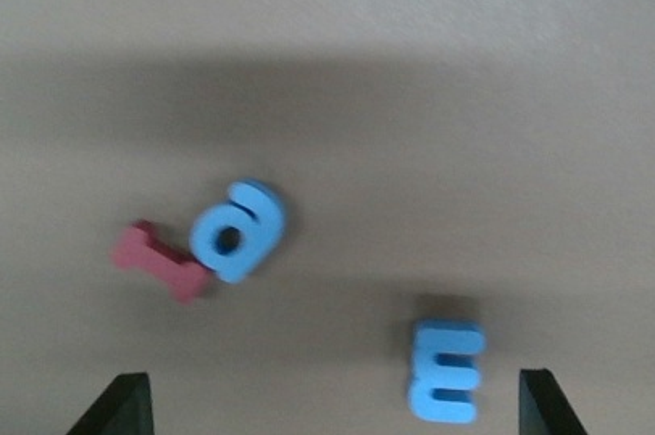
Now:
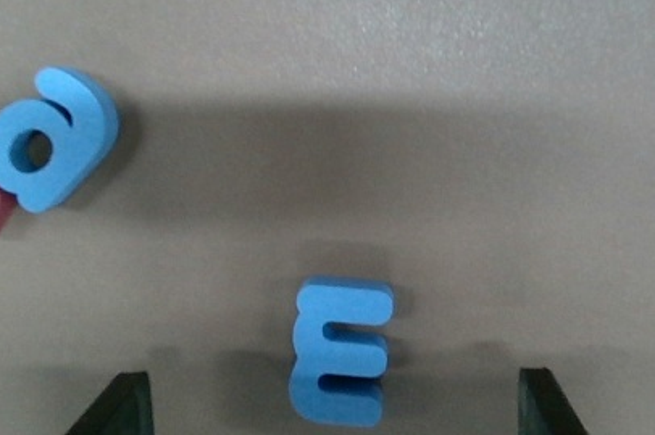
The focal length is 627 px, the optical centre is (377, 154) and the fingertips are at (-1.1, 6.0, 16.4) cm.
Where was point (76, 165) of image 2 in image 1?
[259, 248]
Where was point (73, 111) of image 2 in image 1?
[256, 212]
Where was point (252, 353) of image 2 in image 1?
[381, 374]
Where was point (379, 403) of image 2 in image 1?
[475, 406]
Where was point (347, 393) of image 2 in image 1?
[451, 401]
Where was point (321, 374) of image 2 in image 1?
[433, 388]
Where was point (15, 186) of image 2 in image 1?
[215, 264]
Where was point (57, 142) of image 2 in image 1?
[245, 234]
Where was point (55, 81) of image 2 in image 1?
[242, 191]
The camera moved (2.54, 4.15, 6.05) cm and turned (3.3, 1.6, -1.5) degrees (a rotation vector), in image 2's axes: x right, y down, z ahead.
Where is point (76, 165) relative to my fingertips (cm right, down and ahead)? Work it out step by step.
Same point in image 1: (259, 248)
Lens distortion: small
Corrected for the turn = (259, 248) rotated by (-3.3, -1.6, 1.5) degrees = (237, 283)
Disparity in x = 237 − 76 = 161 px
Pixels from centre = 237 − 377 = -140 px
Depth = (focal length × move right − pixels from centre × move ahead) / disparity = (627 × 2.54 − (-140) × 6.05) / 161 = (1592.58 − (-847)) / 161 = 2439.58 / 161 = 15.2 cm
Right of the camera = (x − centre x) × depth / focal length = (76 − 377) × 15.2 / 627 = -7.3 cm
Down from the camera = (y − centre y) × depth / focal length = (165 − 154) × 15.2 / 627 = 0.3 cm
Offset = (right, down, depth) − fingertips = (-7.3, 0.3, 15.2) − (-1.1, 6.0, 16.4) = (-6.2, -5.7, -1.2) cm
Between the fingers? no
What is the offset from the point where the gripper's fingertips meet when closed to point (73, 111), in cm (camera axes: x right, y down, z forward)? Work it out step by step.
Same point in image 1: (256, 212)
Lens distortion: small
Corrected for the turn = (256, 212) rotated by (-3.3, -1.6, 1.5) degrees = (235, 246)
Disparity in x = 235 − 73 = 162 px
Pixels from centre = 235 − 377 = -142 px
Depth = (focal length × move right − pixels from centre × move ahead) / disparity = (627 × 2.54 − (-142) × 6.05) / 162 = (1592.58 − (-859.1)) / 162 = 2451.68 / 162 = 15.1 cm
Right of the camera = (x − centre x) × depth / focal length = (73 − 377) × 15.1 / 627 = -7.3 cm
Down from the camera = (y − centre y) × depth / focal length = (111 − 154) × 15.1 / 627 = -1.0 cm
Offset = (right, down, depth) − fingertips = (-7.3, -1.0, 15.1) − (-1.1, 6.0, 16.4) = (-6.2, -7.0, -1.3) cm
Between the fingers? no
